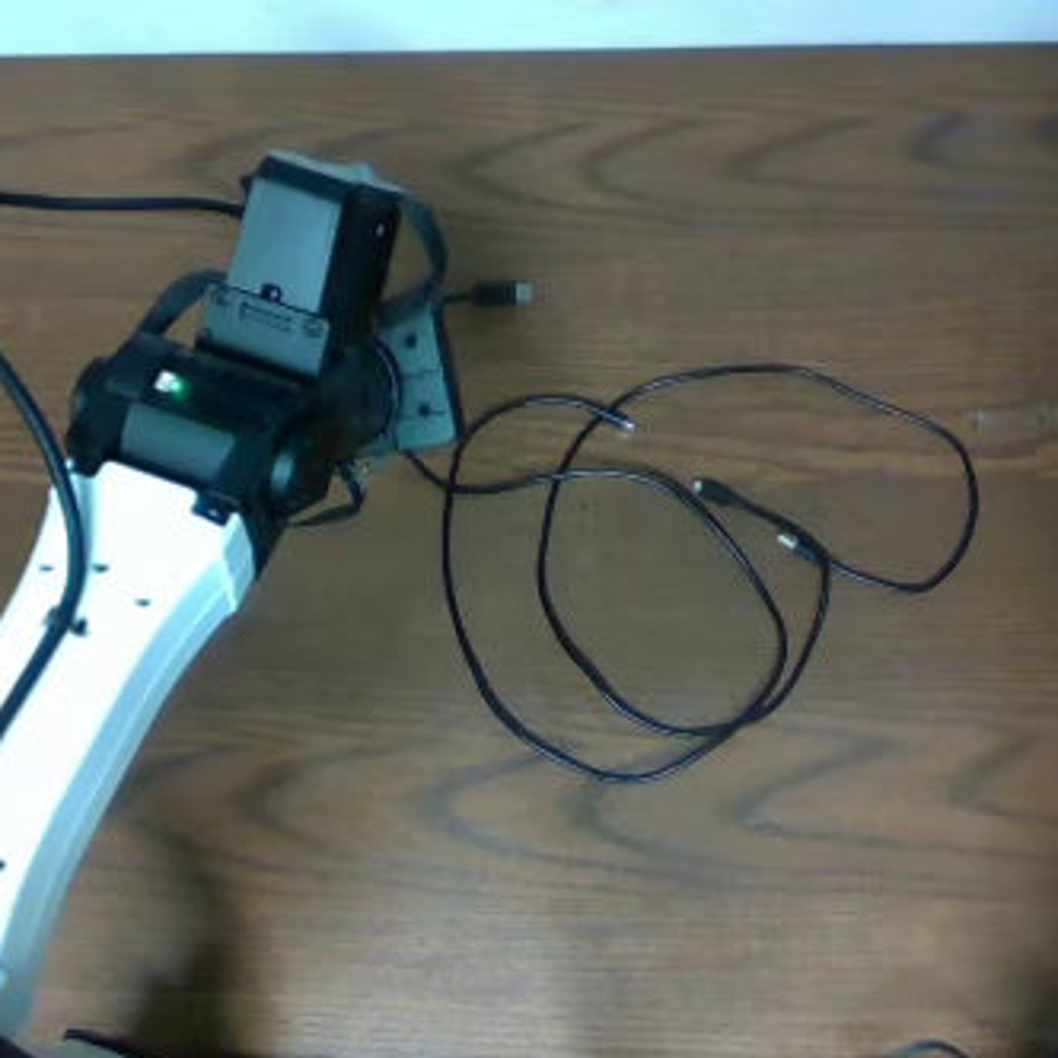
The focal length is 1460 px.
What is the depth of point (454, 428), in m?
0.67
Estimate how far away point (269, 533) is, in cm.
52.5
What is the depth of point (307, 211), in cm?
53.2
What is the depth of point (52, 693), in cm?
44.7
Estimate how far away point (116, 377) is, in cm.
50.3
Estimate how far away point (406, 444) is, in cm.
67.2
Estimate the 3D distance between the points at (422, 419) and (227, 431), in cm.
18.6
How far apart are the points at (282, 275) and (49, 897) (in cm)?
23.6
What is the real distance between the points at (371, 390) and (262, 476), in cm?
13.7
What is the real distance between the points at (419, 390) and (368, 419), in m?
0.05
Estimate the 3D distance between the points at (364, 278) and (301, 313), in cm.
3.6
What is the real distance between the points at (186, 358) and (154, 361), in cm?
1.1
